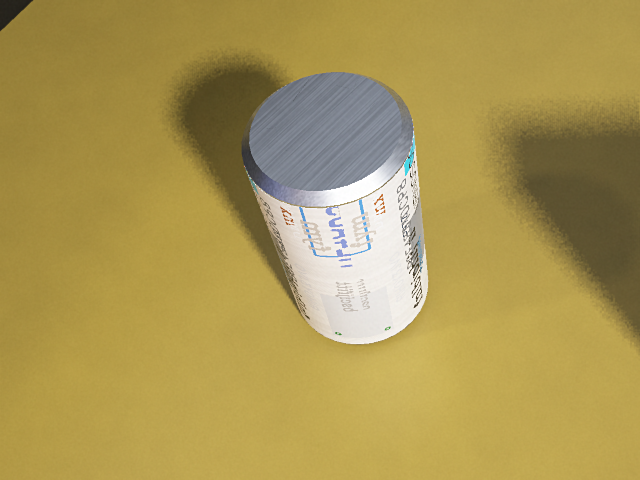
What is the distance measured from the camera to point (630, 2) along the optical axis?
18.93 inches

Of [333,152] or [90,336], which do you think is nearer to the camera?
[333,152]

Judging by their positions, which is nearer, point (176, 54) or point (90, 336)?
point (90, 336)

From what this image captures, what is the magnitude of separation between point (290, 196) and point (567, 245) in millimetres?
172

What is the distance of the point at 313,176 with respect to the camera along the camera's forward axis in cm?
29.2

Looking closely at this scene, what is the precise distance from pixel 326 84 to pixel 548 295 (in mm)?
155

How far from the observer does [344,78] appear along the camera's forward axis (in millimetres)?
316

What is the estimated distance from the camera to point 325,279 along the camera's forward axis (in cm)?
33.4

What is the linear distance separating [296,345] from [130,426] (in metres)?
0.087

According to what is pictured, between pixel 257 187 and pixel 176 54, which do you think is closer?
pixel 257 187

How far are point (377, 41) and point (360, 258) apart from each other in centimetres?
22.0

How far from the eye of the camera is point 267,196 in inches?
11.73

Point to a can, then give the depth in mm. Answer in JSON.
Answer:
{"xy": [342, 202], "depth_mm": 288}

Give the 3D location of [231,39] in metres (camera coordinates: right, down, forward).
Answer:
(-0.057, -0.129, 0.519)

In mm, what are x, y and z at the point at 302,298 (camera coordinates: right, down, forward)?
(-8, 26, 366)

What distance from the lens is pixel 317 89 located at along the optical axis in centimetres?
31.5

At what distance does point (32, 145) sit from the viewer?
0.496m

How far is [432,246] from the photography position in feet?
1.348
